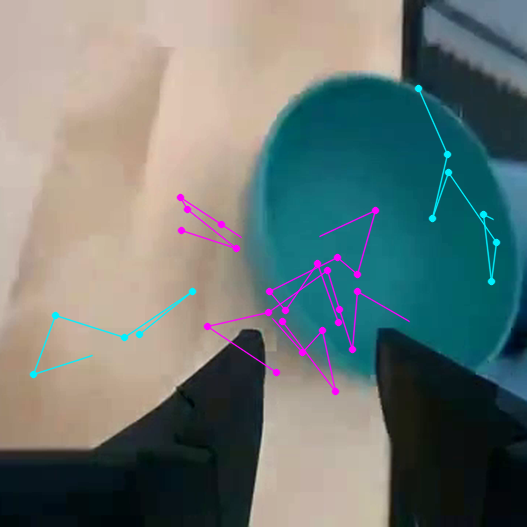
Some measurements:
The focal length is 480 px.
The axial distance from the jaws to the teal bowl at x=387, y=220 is 0.19 m.
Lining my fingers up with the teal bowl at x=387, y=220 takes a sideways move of 0.06 m right.
